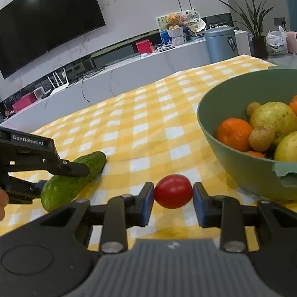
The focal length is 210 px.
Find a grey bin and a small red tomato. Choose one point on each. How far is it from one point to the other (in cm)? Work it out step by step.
Grey bin: pixel (219, 45), depth ≈ 146.9 cm
Small red tomato: pixel (173, 191), depth ≈ 13.5 cm
Difference across the image ≈ 81.7 cm
Depth difference = 146.9 - 13.5 = 133.4 cm
Straight-line distance = √(difference across the image² + depth difference²) = √(81.7² + 133.4²) = 156.4 cm
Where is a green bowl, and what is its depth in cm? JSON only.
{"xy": [233, 156], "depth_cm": 16.2}
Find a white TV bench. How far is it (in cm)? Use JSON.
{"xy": [149, 62], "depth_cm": 165.5}
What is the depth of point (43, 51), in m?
1.555
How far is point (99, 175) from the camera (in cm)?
30.7
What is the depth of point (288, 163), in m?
0.125
